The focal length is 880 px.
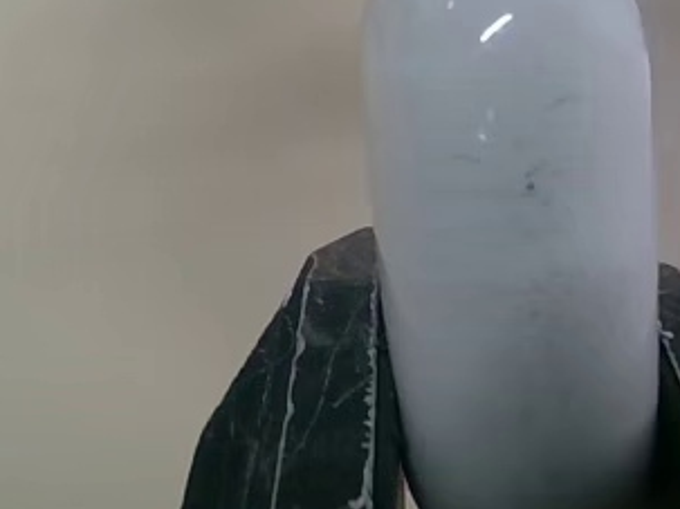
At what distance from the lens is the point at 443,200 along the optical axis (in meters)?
0.064

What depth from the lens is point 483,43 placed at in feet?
0.204

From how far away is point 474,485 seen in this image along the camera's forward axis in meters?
0.066

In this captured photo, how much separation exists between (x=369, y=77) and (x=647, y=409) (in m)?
0.033

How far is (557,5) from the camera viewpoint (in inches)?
2.47

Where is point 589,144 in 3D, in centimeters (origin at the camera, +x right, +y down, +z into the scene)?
(1.8, -0.8, 6.2)

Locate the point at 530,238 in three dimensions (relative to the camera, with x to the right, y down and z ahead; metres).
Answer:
(0.014, -0.001, 0.062)

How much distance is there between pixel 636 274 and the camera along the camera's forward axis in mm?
65

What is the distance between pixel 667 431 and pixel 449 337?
0.019 m

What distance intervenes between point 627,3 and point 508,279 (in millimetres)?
25

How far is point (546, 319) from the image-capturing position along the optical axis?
62 mm

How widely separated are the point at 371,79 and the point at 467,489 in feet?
0.105

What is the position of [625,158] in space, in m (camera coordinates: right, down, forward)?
(0.021, -0.007, 0.064)

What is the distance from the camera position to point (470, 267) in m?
0.063

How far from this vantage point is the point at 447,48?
63 millimetres

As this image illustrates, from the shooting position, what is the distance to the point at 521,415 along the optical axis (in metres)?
0.063
